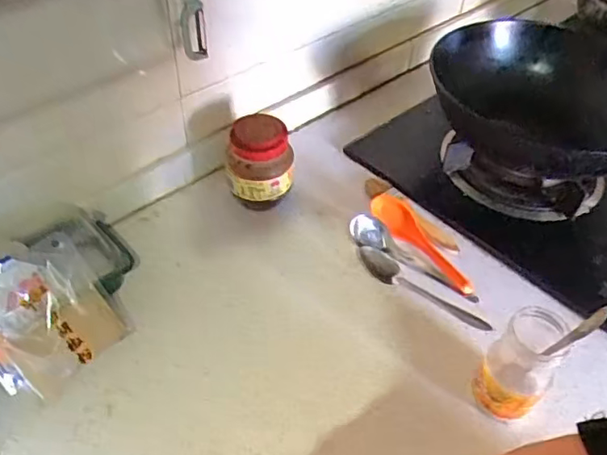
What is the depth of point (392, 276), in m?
0.641
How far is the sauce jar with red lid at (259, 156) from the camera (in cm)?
71.5
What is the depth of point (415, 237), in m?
0.673
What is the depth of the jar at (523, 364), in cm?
52.4
